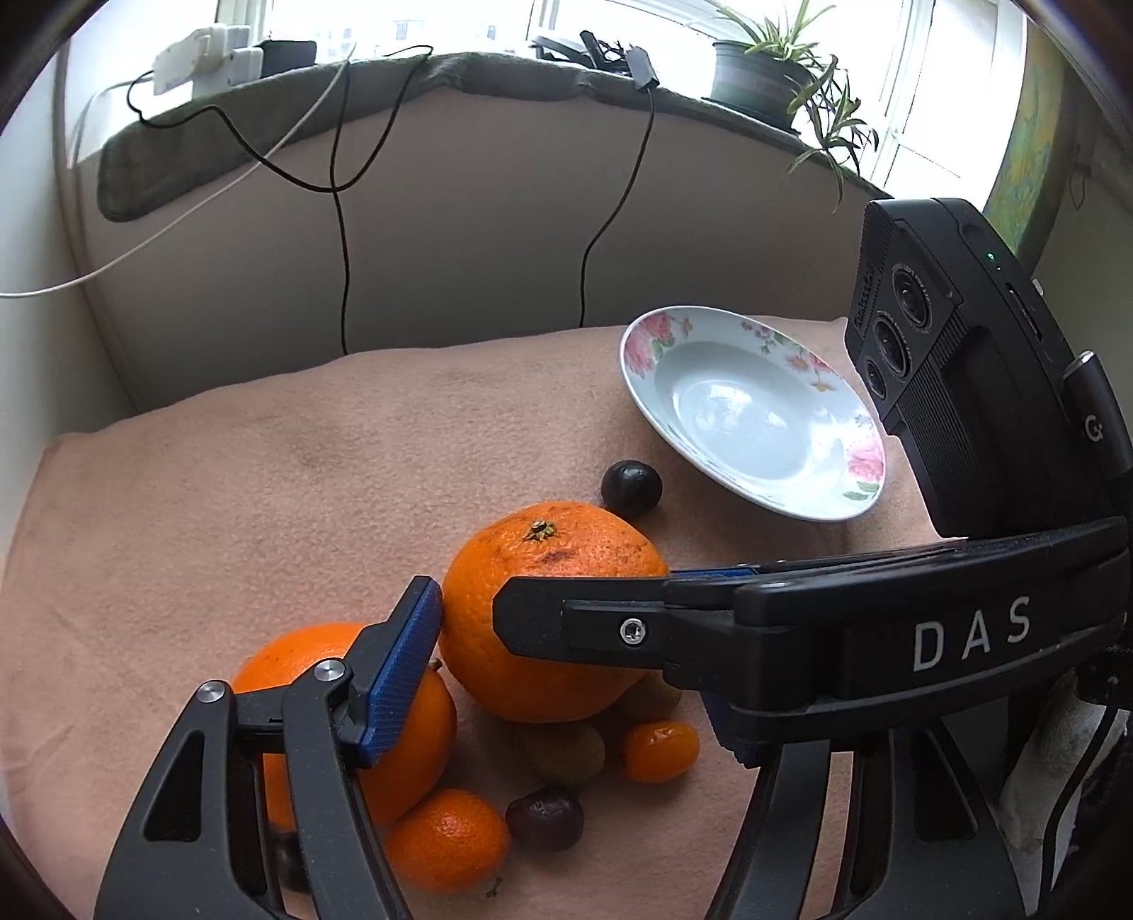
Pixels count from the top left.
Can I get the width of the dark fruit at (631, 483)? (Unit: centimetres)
2.8 centimeters.
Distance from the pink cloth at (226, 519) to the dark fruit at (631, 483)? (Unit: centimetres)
19.1 centimeters.
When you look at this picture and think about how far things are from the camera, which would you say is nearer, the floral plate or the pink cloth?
The pink cloth.
